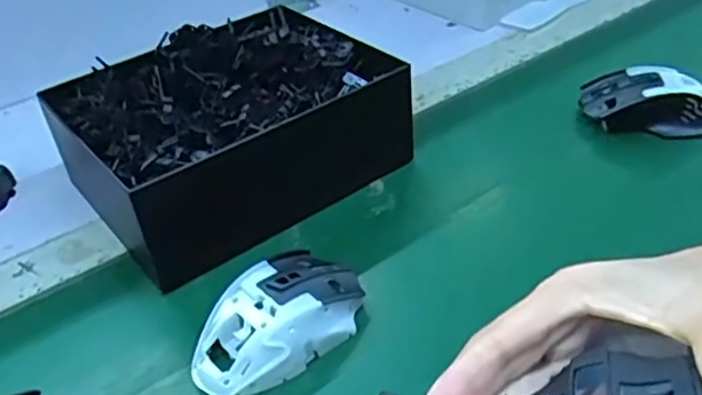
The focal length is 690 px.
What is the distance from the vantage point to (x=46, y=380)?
43.1 cm

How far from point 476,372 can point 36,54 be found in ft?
2.833

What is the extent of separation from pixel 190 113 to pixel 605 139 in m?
0.339

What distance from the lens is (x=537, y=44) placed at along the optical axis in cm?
71.6

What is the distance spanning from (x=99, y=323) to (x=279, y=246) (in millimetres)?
131

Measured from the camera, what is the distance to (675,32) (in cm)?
70.2

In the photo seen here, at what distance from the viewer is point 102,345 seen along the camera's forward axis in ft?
1.469

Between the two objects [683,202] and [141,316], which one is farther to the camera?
[683,202]

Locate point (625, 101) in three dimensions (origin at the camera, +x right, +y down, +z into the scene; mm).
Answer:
(225, -79, 567)

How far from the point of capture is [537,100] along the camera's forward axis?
616 millimetres

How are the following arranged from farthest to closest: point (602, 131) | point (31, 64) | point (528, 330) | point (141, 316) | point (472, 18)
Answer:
1. point (31, 64)
2. point (472, 18)
3. point (602, 131)
4. point (141, 316)
5. point (528, 330)

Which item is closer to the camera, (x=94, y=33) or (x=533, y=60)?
(x=533, y=60)

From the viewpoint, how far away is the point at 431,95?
65.2cm

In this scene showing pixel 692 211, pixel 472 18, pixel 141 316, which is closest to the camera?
pixel 141 316

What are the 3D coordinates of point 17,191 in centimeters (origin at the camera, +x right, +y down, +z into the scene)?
(-28.0, -0.5, 58.3)

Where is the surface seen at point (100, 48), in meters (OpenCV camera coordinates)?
(-0.338, -0.200, 0.932)

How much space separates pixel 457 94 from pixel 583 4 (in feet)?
0.762

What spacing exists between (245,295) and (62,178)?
26.4cm

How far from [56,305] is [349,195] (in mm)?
227

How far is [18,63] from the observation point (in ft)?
2.953

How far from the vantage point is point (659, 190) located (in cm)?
54.0

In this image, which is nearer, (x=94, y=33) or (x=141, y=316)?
(x=141, y=316)

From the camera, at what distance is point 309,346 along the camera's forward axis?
15.96 inches
